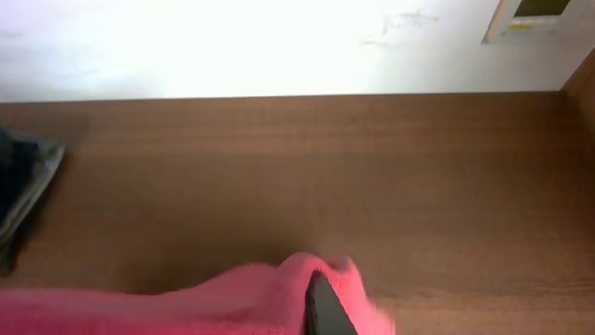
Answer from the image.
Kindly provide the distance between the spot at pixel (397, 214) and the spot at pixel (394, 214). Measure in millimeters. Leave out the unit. 6
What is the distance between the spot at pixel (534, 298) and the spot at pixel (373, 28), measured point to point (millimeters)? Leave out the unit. 502
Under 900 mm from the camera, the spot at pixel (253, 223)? yes
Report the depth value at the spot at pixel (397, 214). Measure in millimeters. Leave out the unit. 622
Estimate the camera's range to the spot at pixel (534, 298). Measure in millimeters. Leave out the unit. 540
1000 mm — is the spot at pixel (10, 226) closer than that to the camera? yes
